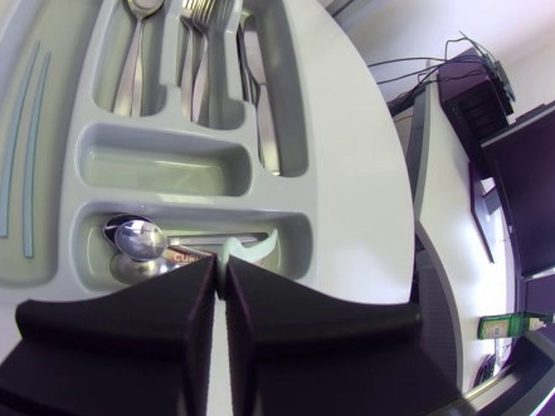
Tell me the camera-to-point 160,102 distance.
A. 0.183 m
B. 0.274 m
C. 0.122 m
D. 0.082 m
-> A
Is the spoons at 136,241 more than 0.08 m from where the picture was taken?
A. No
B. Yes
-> B
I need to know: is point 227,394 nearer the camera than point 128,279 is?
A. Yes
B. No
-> B
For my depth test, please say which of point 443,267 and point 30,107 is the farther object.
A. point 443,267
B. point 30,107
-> A
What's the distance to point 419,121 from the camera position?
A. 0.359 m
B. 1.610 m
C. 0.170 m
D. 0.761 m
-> D
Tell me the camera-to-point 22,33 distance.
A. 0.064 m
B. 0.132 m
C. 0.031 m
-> B
